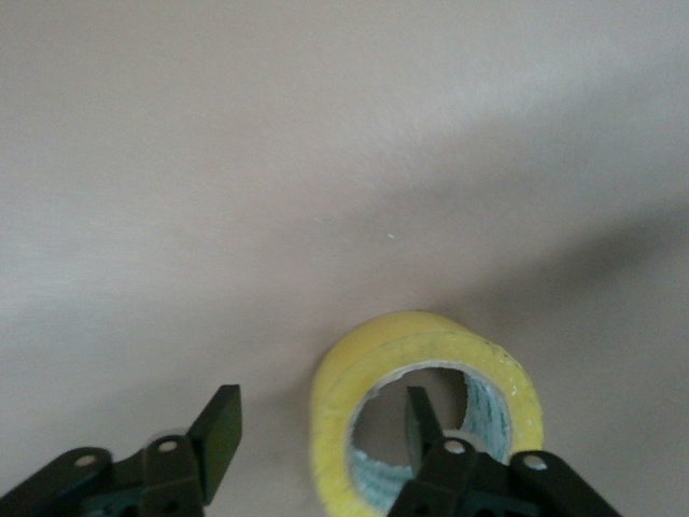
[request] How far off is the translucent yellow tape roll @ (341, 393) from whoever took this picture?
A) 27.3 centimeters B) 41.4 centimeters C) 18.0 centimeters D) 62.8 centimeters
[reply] C) 18.0 centimeters
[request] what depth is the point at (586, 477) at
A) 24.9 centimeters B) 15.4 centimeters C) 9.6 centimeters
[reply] A) 24.9 centimeters
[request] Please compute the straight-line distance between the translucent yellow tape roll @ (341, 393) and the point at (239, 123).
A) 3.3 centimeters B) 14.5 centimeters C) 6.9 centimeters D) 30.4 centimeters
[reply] B) 14.5 centimeters
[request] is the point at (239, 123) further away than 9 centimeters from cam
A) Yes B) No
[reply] A) Yes
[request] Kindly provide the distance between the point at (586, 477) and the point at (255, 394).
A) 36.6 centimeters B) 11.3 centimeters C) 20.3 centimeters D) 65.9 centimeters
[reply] C) 20.3 centimeters
